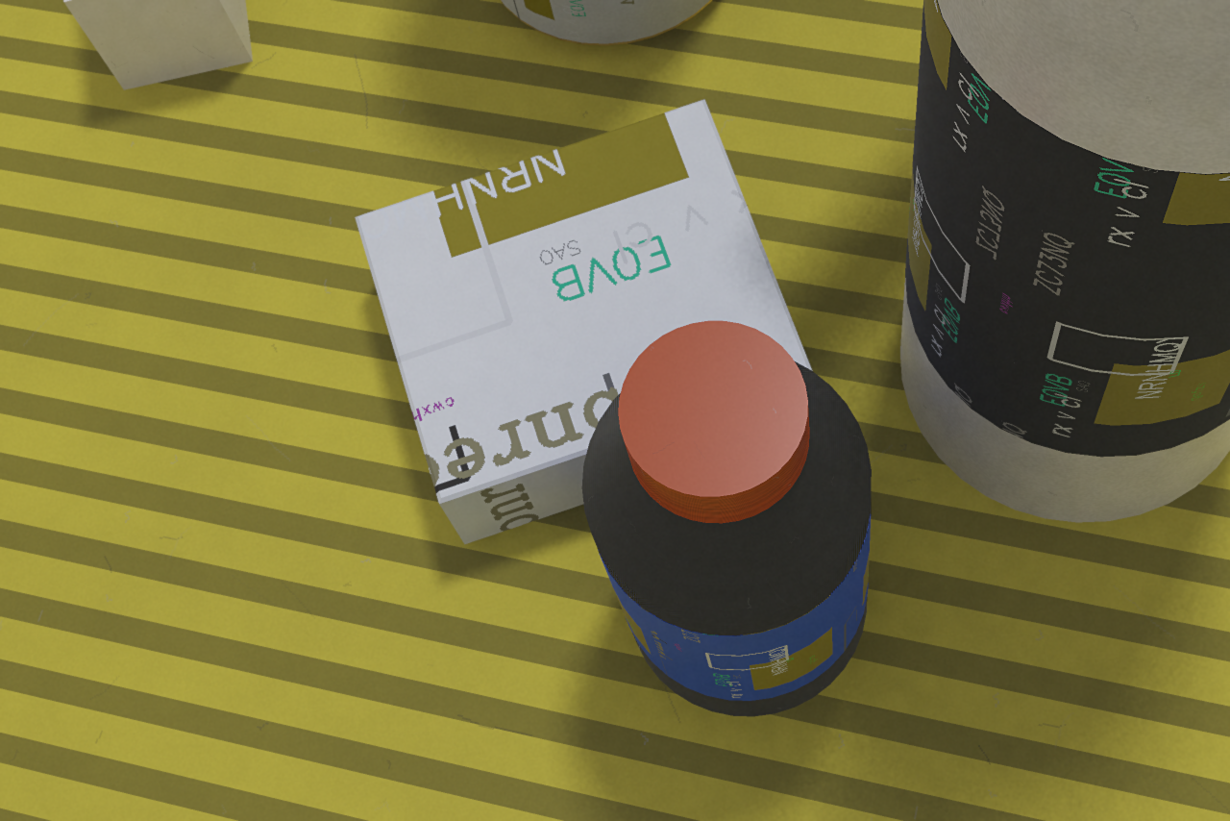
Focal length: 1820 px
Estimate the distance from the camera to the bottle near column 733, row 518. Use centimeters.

Around 29.3 cm.

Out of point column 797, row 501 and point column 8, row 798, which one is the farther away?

Point column 8, row 798.

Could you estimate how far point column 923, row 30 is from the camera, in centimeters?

Around 28.3 cm.

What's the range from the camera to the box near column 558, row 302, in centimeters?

Around 38.8 cm.

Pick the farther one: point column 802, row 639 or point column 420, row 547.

Point column 420, row 547.

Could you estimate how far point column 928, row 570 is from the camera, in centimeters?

Around 38.6 cm.

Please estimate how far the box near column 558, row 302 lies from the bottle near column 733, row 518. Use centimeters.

Around 10.8 cm.

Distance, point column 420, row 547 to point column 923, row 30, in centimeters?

Around 17.4 cm.

